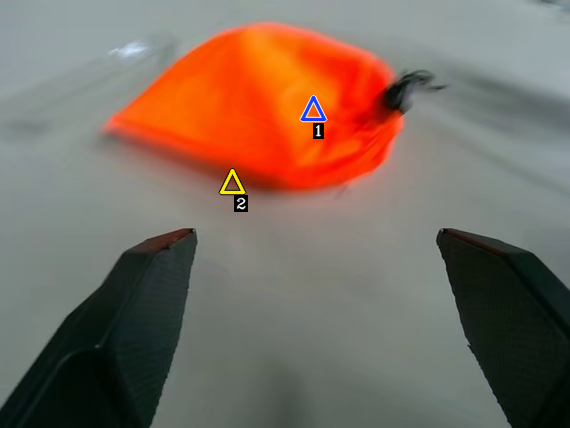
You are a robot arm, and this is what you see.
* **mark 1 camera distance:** 9.6 in.
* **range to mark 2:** 8.4 in.
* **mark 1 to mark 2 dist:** 3.2 in.
